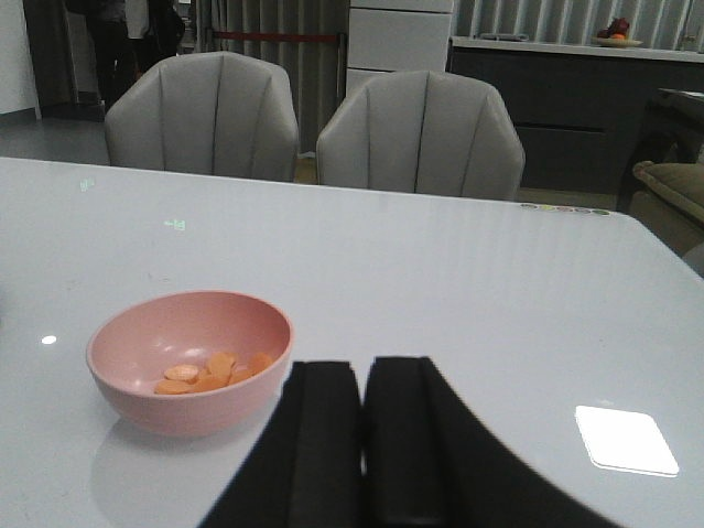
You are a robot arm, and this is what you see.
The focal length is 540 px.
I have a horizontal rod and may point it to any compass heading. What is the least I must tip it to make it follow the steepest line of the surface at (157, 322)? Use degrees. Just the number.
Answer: 58
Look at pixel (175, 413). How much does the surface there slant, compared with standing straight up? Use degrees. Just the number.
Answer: 13
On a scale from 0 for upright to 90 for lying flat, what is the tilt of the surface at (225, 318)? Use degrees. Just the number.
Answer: 25
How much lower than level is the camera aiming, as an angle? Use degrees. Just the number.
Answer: 24
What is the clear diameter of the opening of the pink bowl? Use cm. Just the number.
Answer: 12.4
